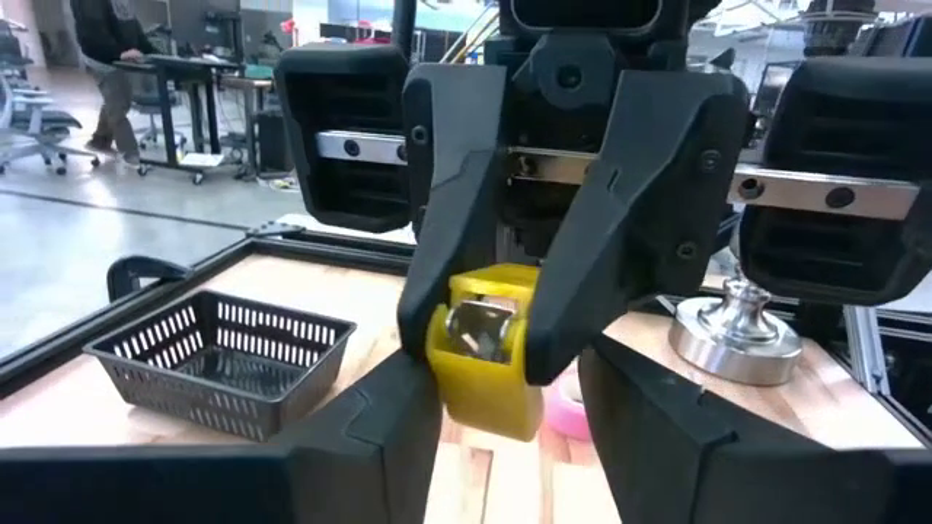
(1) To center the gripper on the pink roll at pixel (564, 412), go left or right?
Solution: Confirmed: right.
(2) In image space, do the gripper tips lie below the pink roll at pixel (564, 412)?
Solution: No.
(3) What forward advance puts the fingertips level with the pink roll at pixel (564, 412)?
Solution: That'd be 21.2 centimeters.
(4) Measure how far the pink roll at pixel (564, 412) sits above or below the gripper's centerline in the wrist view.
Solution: Estimate: 17.9 centimeters down.
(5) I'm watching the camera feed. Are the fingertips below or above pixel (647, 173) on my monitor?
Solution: In the image, the fingertips are below pixel (647, 173).
